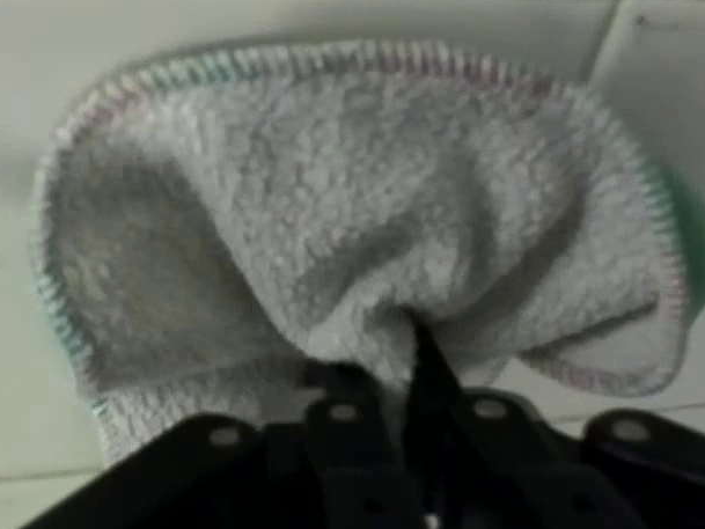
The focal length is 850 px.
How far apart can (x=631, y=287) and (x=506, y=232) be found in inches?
1.03

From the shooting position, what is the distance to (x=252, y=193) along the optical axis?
0.140 m

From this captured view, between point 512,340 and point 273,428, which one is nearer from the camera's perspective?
point 273,428

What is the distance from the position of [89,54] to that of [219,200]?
33mm

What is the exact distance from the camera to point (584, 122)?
151 millimetres

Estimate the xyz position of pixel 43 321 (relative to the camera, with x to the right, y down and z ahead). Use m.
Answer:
(-0.055, 0.010, 0.145)

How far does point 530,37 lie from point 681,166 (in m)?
0.050

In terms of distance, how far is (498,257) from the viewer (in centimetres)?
15.7

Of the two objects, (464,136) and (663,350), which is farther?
(663,350)

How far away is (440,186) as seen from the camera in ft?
0.484

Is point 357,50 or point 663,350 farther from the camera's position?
point 663,350

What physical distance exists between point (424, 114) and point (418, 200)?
1.4 cm

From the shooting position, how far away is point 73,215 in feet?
0.447

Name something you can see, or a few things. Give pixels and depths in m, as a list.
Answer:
- towel [379, 152]: 0.142 m

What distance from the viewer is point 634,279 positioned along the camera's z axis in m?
0.162

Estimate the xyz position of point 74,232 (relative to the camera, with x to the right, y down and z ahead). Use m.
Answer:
(-0.047, -0.006, 0.138)

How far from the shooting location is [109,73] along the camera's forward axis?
0.400ft

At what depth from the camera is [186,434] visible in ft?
0.385
